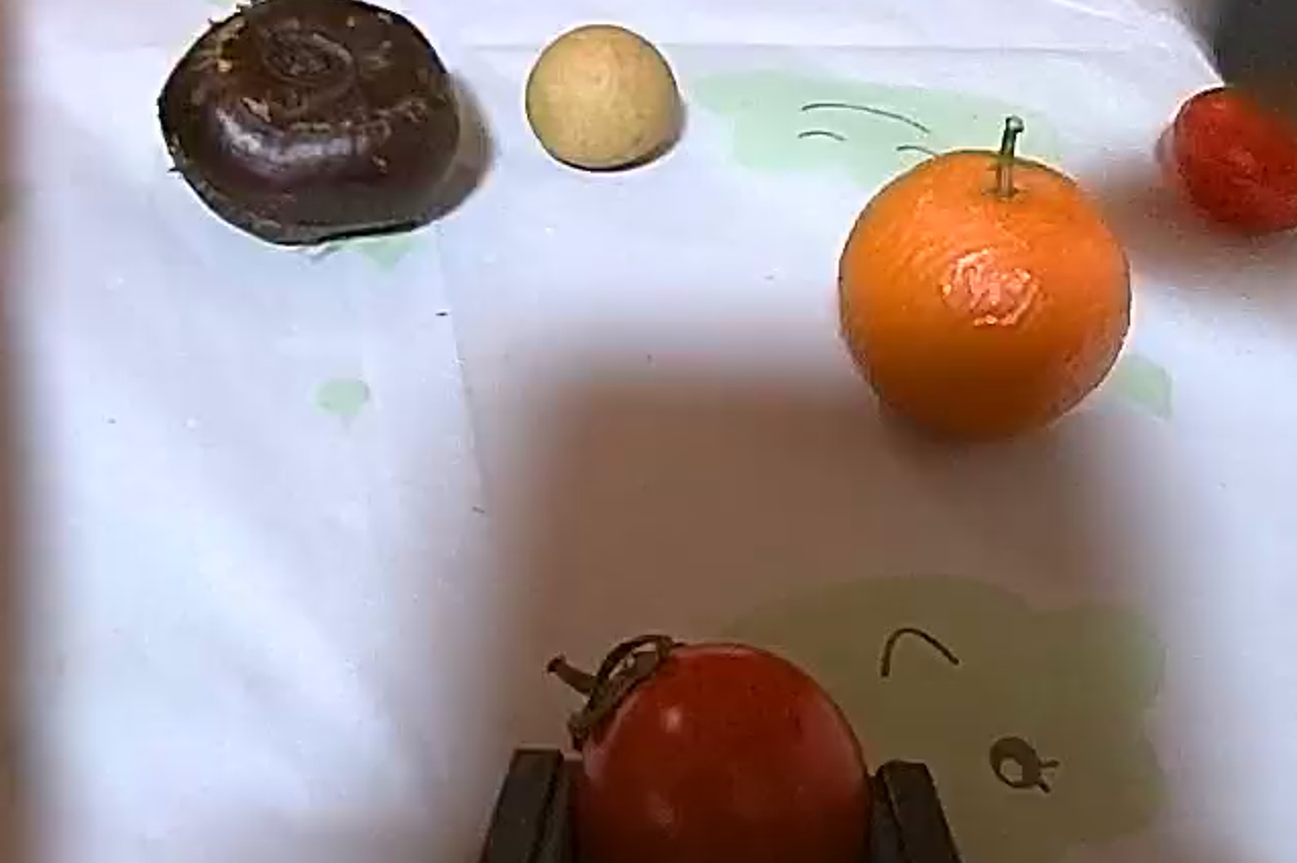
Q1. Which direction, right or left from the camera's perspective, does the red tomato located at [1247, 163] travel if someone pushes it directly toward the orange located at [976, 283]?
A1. left

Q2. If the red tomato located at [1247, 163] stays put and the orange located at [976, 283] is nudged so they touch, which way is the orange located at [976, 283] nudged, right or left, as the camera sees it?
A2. right

